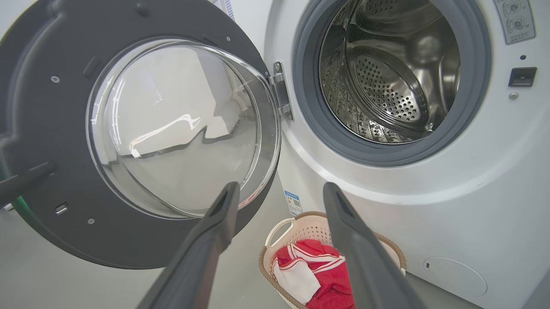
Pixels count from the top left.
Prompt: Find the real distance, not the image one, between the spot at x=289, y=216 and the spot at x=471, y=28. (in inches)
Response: Roughly 25.8 in.

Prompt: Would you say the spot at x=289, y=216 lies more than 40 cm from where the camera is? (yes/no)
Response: Yes.

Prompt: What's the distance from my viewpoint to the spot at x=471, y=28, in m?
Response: Its depth is about 0.227 m.

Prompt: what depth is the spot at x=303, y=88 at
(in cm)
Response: 44.5 cm or so.

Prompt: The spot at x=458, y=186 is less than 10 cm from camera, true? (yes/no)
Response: No.

